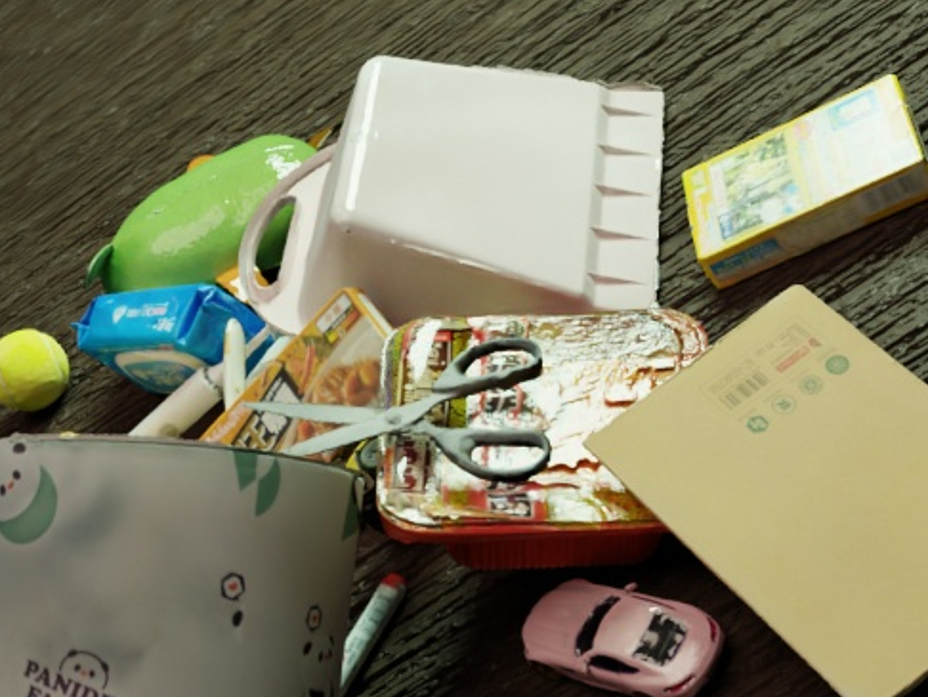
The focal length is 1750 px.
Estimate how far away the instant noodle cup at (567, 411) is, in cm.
96.6
